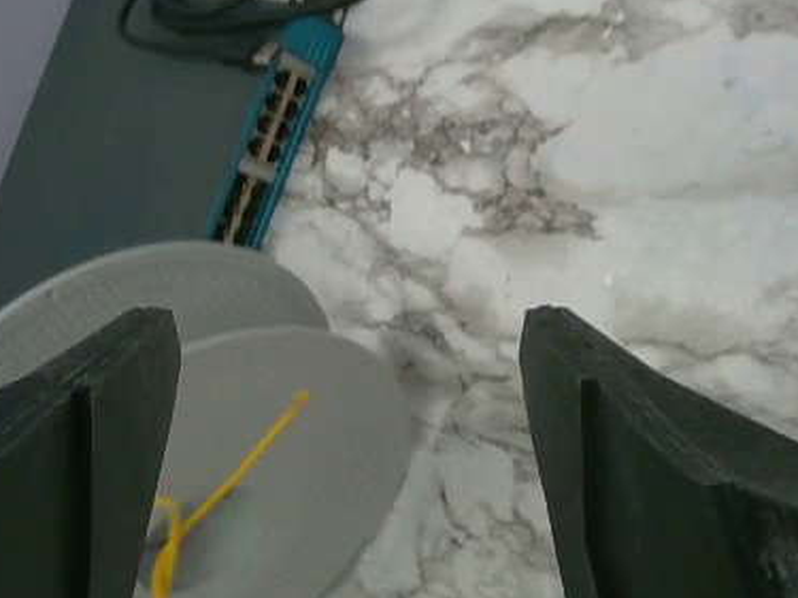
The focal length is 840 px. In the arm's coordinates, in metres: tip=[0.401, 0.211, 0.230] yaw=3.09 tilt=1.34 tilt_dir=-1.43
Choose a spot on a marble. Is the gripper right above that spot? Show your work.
Marble: pixel (701, 79)
Spot straight below the gripper: (747, 443)
Error right in the picture: about 0.008 m (measured parallel to the ground, though from here the point appears left of the landing spot)
Error up in the picture: about 0.147 m
Picture right, in the arm's axes = (cos(yaw), sin(yaw)) = (cos(3.09), sin(3.09)) = (-0.999, 0.052)
Picture up, in the arm's axes = (-sin(yaw), cos(yaw)) = (-0.052, -0.999)
Move = error right * picture right + error up * picture up = 0.008 * (-0.999, 0.052) + 0.147 * (-0.052, -0.999) = (-0.016, -0.146) m
New position = tip + move = (0.401, 0.211) + (-0.016, -0.146) = (0.385, 0.065) m
Distance to move = sqrt((-0.016)^2 + (-0.146)^2) = 0.147 m
Lined up (within 0.02 m)? 0.147 >= 0.02, so no
